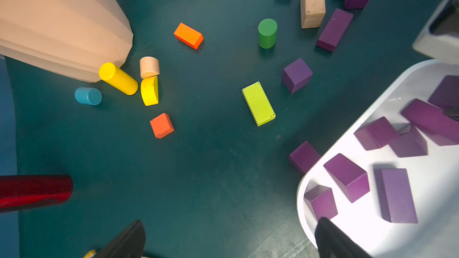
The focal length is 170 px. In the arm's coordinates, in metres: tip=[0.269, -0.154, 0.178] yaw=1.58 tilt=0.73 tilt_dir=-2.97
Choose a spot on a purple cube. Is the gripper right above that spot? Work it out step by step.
Purple cube: pixel (349, 175)
Going straight down, the gripper lands at: (246, 190)
Error right in the picture ≈ 0.131 m
Error up in the picture ≈ 0.020 m
Picture right, in the arm's axes = (cos(yaw), sin(yaw)) = (cos(1.58), sin(1.58)) = (-0.009, 1.000)
Picture up, in the arm's axes = (-sin(yaw), cos(yaw)) = (-1.000, -0.009)
Move = error right × picture right + error up × picture up = 0.131 × (-0.009, 1.000) + 0.020 × (-1.000, -0.009) = (-0.021, 0.131) m
New position = tip + move = (0.269, -0.154) + (-0.021, 0.131) = (0.248, -0.023) m
Length of the move = √((-0.021)² + 0.131²) = 0.133 m
Lined up (within 0.02 m)? 0.133 ≥ 0.02, so no
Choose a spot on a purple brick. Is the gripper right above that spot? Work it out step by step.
Purple brick: pixel (340, 19)
Going straight down, the gripper lands at: (246, 190)
Error right in the picture ≈ 0.156 m
Error up in the picture ≈ 0.240 m
Picture right, in the arm's axes = (cos(yaw), sin(yaw)) = (cos(1.58), sin(1.58)) = (-0.009, 1.000)
Picture up, in the arm's axes = (-sin(yaw), cos(yaw)) = (-1.000, -0.009)
Move = error right × picture right + error up × picture up = 0.156 × (-0.009, 1.000) + 0.240 × (-1.000, -0.009) = (-0.241, 0.154) m
New position = tip + move = (0.269, -0.154) + (-0.241, 0.154) = (0.028, 0.000) m
Length of the move = √((-0.241)² + 0.154²) = 0.286 m
Lined up (within 0.02 m)? 0.286 ≥ 0.02, so no
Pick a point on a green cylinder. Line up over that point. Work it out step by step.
Green cylinder: pixel (267, 26)
Going straight down, the gripper lands at: (246, 190)
Error right in the picture ≈ 0.043 m
Error up in the picture ≈ 0.231 m
Picture right, in the arm's axes = (cos(yaw), sin(yaw)) = (cos(1.58), sin(1.58)) = (-0.009, 1.000)
Picture up, in the arm's axes = (-sin(yaw), cos(yaw)) = (-1.000, -0.009)
Move = error right × picture right + error up × picture up = 0.043 × (-0.009, 1.000) + 0.231 × (-1.000, -0.009) = (-0.231, 0.041) m
New position = tip + move = (0.269, -0.154) + (-0.231, 0.041) = (0.038, -0.113) m
Length of the move = √((-0.231)² + 0.041²) = 0.235 m
Lined up to begin with (within 0.02 m)? 0.235 ≥ 0.02, so no
